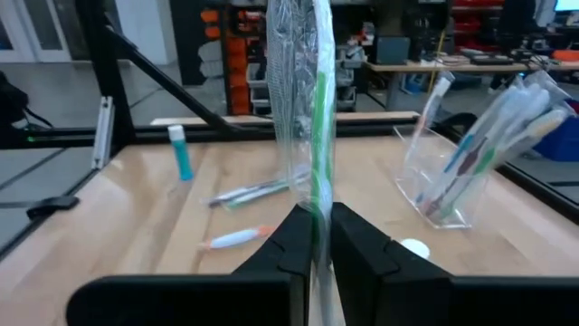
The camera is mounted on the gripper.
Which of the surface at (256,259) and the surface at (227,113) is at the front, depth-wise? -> the surface at (256,259)
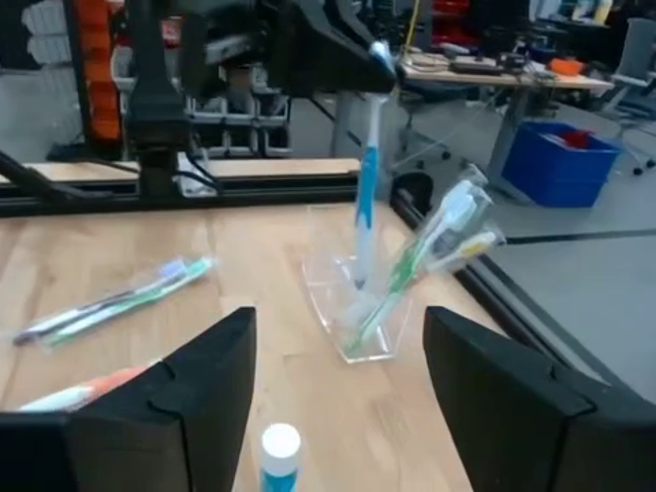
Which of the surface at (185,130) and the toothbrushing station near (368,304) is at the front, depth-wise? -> the toothbrushing station near (368,304)
